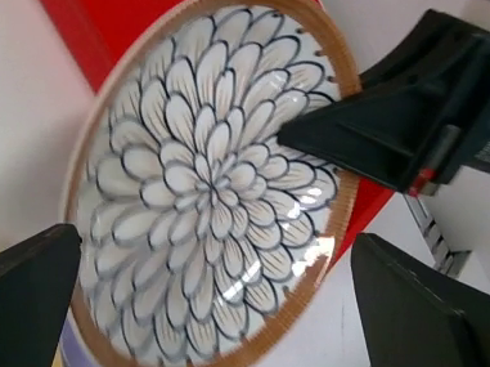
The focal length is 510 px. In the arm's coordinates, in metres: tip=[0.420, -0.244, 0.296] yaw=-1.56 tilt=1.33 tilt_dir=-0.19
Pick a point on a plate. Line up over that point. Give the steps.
Plate: at (214, 198)
Where the gripper would land: (89, 281)
Gap right in the picture ≈ 0.069 m
Gap up in the picture ≈ 0.055 m
Picture right, in the arm's axes = (cos(yaw), sin(yaw)) = (cos(-1.56), sin(-1.56)) = (0.011, -1.000)
Picture up, in the arm's axes = (-sin(yaw), cos(yaw)) = (1.000, 0.011)
Move = gap right · picture right + gap up · picture up = 0.069 · (0.011, -1.000) + 0.055 · (1.000, 0.011) = (0.056, -0.068) m
Goal = tip + move = (0.420, -0.244) + (0.056, -0.068) = (0.476, -0.312) m
Length of the move = √(0.056² + (-0.068)²) = 0.088 m
Lined up already (within 0.02 m)? 0.088 ≥ 0.02, so no
